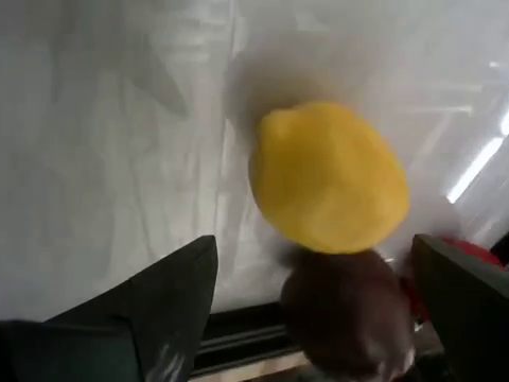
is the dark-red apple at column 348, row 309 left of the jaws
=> nope
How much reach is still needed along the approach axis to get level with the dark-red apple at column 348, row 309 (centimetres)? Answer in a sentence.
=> Counting only the direction the gripper points, the dark-red apple at column 348, row 309 is ahead of the jaw tips by 4.7 cm.
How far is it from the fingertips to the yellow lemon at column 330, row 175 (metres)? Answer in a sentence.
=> The distance separating the yellow lemon at column 330, row 175 from the fingertips is 0.025 m.
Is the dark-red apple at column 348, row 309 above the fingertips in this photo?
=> Nope.
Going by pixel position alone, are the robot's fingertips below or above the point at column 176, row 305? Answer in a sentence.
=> In the camera image, the robot's fingertips are above the point at column 176, row 305.
